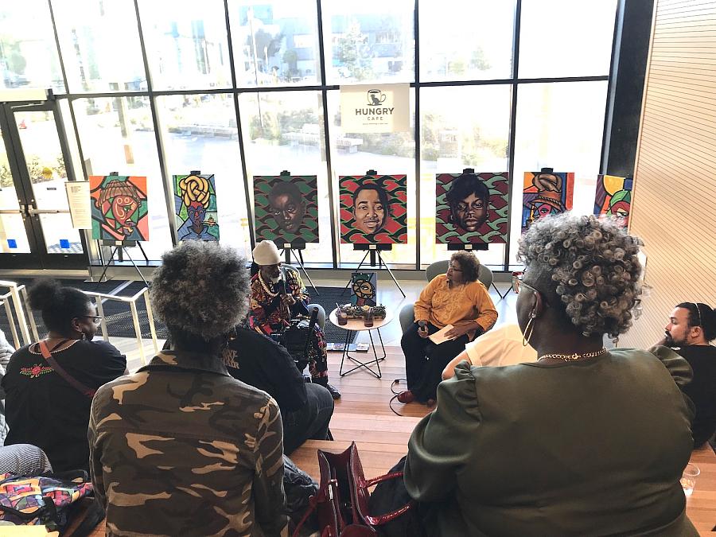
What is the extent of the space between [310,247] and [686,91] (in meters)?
4.38

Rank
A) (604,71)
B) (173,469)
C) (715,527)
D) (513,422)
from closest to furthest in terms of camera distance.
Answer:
(513,422) < (173,469) < (715,527) < (604,71)

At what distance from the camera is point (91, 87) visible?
20.6 ft

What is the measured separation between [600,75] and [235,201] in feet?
14.4

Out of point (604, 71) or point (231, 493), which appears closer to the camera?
point (231, 493)

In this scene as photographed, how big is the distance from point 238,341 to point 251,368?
5.3 inches

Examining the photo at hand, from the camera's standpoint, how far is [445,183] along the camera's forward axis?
18.1 feet

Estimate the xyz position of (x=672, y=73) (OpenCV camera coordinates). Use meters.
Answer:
(2.09, -1.29, 3.46)

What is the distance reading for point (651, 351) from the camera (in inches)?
53.6

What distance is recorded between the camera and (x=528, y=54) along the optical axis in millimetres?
5492

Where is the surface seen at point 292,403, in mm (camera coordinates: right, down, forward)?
(-297, 613, 2363)

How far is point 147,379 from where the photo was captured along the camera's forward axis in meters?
1.37

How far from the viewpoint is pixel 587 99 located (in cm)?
555

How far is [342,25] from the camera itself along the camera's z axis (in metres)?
5.70

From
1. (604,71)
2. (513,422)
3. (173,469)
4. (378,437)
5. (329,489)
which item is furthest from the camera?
(604,71)

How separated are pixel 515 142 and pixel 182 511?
5.37 meters

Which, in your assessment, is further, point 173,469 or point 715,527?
point 715,527

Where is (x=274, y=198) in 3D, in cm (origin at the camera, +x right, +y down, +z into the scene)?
(-95, -79, 591)

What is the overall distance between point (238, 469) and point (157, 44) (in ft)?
19.7

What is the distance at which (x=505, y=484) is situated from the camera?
111 centimetres

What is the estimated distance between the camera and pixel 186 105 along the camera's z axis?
6.22 meters

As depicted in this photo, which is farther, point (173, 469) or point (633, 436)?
point (173, 469)

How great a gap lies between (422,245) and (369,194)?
3.71 feet
